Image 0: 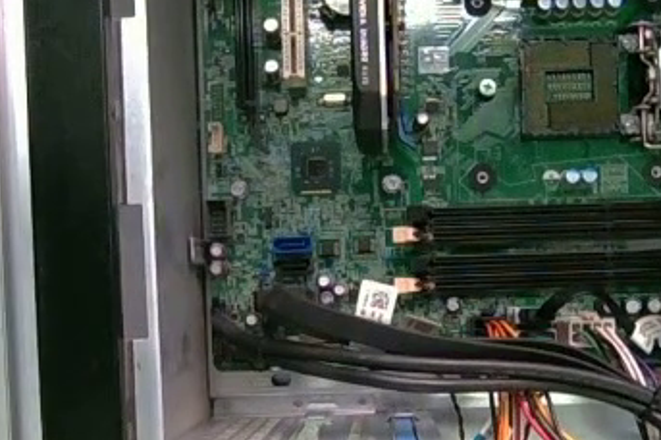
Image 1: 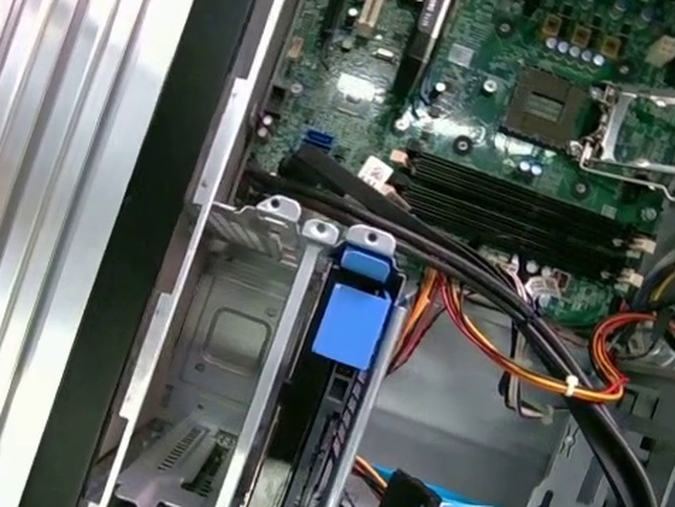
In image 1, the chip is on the right.
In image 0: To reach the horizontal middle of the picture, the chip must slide left.
